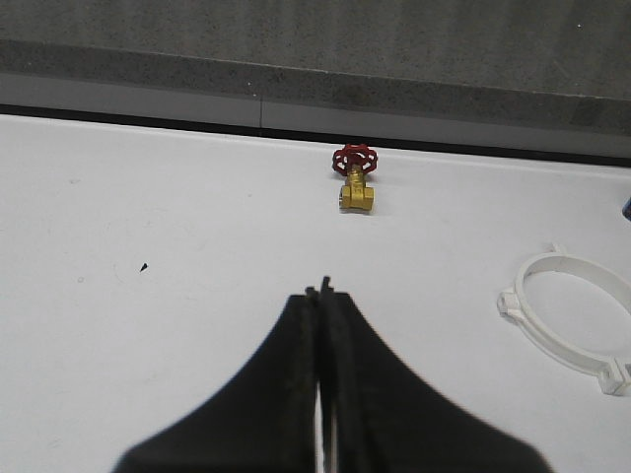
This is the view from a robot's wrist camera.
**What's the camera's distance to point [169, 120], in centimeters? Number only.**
60.5

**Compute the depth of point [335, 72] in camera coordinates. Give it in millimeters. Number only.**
550

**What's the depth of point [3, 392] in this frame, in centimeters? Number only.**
33.9

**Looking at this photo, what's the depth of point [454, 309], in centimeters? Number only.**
43.6

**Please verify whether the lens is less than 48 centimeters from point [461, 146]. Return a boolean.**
false

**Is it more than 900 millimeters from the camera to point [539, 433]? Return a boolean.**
false

